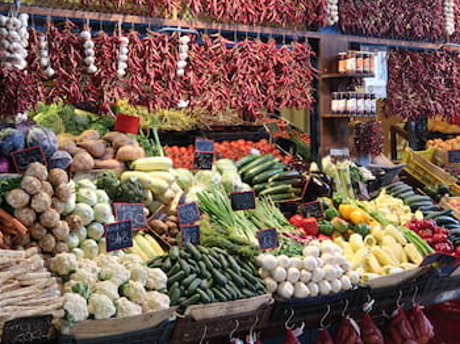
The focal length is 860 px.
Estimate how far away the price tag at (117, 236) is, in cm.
502.7
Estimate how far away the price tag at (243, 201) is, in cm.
596.1
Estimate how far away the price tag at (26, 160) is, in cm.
555.1
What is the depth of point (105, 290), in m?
4.391
